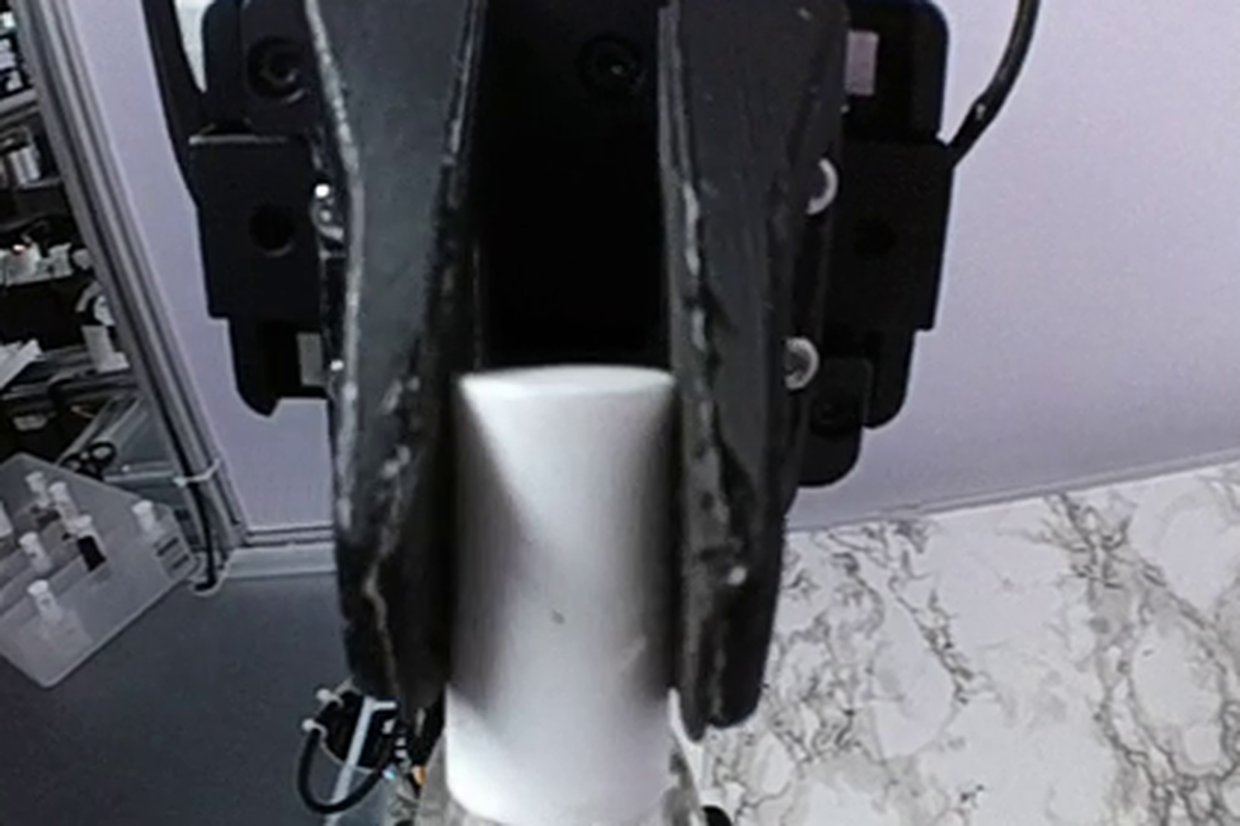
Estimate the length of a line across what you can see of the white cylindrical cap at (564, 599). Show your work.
Physical span ~ 1.4 cm
Edges: (458, 598), (668, 600)
Span in pixels = sqrt((668 - 458)**2 + (600 - 598)**2) = 210 px
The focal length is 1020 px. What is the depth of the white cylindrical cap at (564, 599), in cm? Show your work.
Distance from the camera = focal length * physical span / span in pixels = 1020 * 1.4 / 210 = 6.8 cm
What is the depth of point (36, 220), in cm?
105.2
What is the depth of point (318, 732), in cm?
60.2
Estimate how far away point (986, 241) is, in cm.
65.9
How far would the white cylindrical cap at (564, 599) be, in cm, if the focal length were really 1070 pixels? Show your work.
Distance from the camera = focal length * physical span / span in pixels = 1070 * 1.4 / 210 = 7.1 cm
